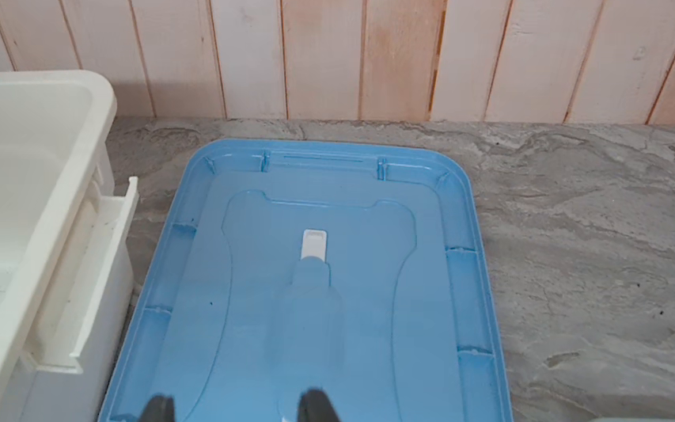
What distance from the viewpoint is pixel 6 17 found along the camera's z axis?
0.451 meters

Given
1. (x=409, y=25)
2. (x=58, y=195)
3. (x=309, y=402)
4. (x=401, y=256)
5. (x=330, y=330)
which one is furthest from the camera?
(x=409, y=25)

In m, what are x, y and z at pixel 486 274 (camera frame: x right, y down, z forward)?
(0.099, 0.038, 0.414)

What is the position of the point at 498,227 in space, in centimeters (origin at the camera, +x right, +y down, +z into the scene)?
(12.2, 0.8, 46.1)

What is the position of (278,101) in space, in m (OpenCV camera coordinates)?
(-0.062, -0.104, 0.522)

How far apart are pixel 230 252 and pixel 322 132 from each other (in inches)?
6.24

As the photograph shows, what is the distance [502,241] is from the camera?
453 millimetres

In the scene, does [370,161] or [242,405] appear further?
[370,161]

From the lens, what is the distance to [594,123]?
53.7 cm

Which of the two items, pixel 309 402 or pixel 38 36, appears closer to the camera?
pixel 309 402

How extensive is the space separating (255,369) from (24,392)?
16.5 cm

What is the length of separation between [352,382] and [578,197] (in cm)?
24.4

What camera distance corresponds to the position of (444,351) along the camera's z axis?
1.273ft

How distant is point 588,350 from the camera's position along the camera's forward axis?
1.323 feet

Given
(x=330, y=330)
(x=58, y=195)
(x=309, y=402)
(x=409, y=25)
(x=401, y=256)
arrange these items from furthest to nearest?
(x=409, y=25), (x=401, y=256), (x=330, y=330), (x=58, y=195), (x=309, y=402)

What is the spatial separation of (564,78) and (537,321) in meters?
0.212

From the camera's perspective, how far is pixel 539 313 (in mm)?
417

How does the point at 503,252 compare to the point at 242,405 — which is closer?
the point at 242,405

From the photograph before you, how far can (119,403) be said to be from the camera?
0.350m

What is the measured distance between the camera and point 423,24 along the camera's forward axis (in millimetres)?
466

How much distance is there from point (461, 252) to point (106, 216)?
0.895 feet

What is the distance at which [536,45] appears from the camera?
0.481 m

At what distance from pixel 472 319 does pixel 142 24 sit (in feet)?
1.181
